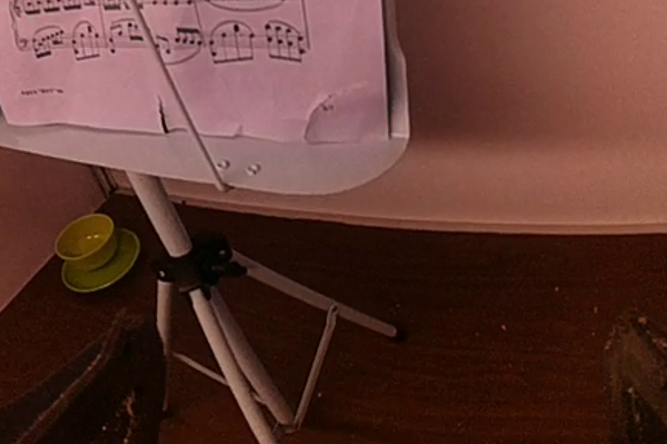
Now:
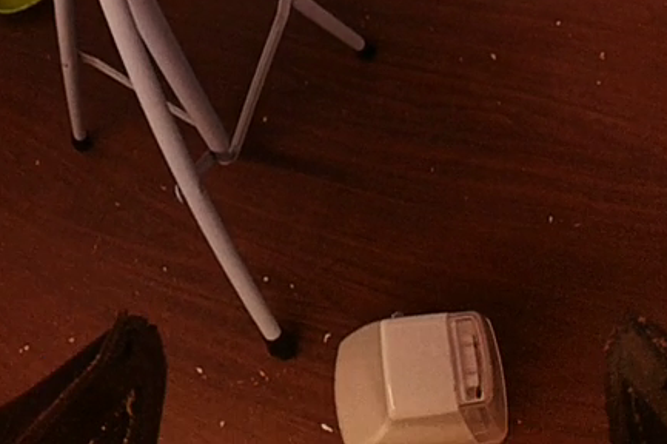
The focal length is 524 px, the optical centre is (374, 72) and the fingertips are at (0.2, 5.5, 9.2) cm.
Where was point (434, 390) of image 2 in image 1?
out of view
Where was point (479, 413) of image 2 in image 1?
out of view
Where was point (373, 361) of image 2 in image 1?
out of view
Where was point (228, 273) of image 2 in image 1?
out of view
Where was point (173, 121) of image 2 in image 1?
[256, 405]
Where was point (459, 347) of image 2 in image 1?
out of view
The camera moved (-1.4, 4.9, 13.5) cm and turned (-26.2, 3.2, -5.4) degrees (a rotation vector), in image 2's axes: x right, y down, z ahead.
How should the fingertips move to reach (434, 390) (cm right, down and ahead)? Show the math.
In image 1: out of view, so can't triangulate
Estimated depth ≈ 15.7 cm
Right of the camera ≈ 2.1 cm
Down from the camera ≈ 11.0 cm
From the fingertips = (right, down, depth) − fingertips = (2.1, 11.0, 15.7) − (0.2, 5.5, 9.2) = (1.9, 5.5, 6.5) cm
If I closed now, would that point be between the fingertips? no
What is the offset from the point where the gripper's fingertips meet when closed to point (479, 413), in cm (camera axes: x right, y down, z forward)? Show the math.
In image 1: out of view, so can't triangulate
Estimated depth ≈ 16.0 cm
Right of the camera ≈ 3.8 cm
Down from the camera ≈ 12.4 cm
From the fingertips = (right, down, depth) − fingertips = (3.8, 12.4, 16.0) − (0.2, 5.5, 9.2) = (3.6, 6.9, 6.8) cm
If I closed now, would that point be between the fingertips? no
